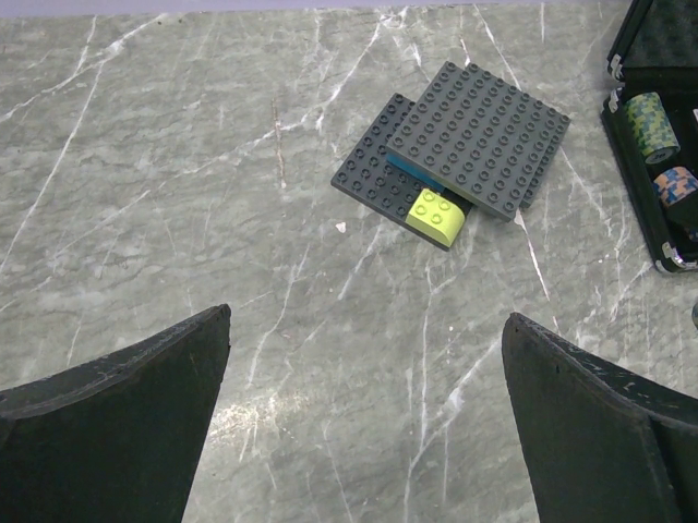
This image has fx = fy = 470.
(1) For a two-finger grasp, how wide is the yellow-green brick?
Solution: 1.9 inches
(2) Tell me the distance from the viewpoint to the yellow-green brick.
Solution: 16.6 inches
